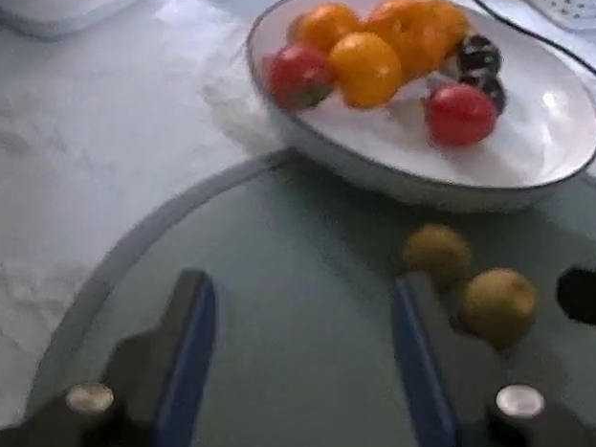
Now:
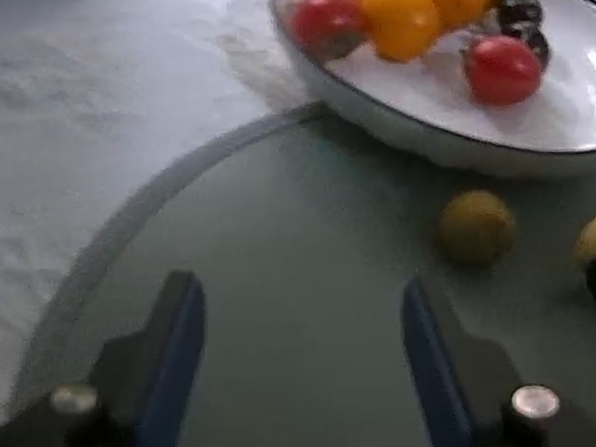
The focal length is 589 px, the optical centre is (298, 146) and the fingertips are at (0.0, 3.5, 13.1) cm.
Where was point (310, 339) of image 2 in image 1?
[289, 359]
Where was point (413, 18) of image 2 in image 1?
[378, 69]
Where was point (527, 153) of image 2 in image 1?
[481, 190]
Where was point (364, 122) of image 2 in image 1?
[333, 166]
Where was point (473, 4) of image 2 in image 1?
[433, 54]
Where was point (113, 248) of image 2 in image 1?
[111, 281]
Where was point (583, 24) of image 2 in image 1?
[539, 67]
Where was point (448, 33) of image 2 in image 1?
[410, 82]
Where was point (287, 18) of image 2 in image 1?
[262, 71]
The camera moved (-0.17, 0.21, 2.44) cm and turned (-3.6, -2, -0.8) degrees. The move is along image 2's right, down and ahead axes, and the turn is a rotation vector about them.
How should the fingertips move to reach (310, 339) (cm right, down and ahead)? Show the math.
Match in image 1: (289, 359)
Lens distortion: too large to triangulate
Depth ≈ 16.0 cm
Right of the camera ≈ 0.3 cm
Down from the camera ≈ 5.5 cm
Offset = (right, down, depth) - fingertips = (0.3, 5.5, 16.0) - (0.0, 3.5, 13.1) = (0.3, 2.0, 2.9) cm
Between the fingers? no
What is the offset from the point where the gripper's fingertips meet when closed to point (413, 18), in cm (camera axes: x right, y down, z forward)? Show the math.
Match in image 1: (378, 69)
Lens distortion: too large to triangulate
Depth ≈ 23.8 cm
Right of the camera ≈ 4.8 cm
Down from the camera ≈ -5.3 cm
Offset = (right, down, depth) - fingertips = (4.8, -5.3, 23.8) - (0.0, 3.5, 13.1) = (4.8, -8.8, 10.7) cm
Between the fingers? no
